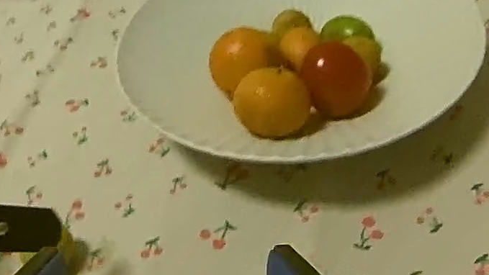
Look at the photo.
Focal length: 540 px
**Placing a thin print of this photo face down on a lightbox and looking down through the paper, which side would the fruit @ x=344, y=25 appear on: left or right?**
left

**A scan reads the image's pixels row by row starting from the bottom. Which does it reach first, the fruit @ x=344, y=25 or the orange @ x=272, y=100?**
the orange

